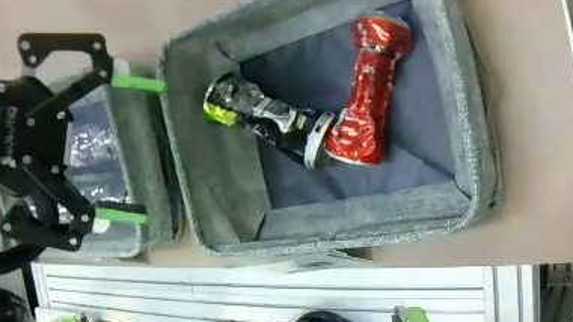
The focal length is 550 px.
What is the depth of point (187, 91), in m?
0.564
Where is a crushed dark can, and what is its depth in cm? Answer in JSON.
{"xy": [235, 103], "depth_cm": 52.6}
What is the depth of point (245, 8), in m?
0.465
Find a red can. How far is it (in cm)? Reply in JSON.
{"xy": [356, 140], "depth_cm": 45.1}
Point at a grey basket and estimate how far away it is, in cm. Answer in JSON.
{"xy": [252, 200], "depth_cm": 58.1}
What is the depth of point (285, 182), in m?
0.558
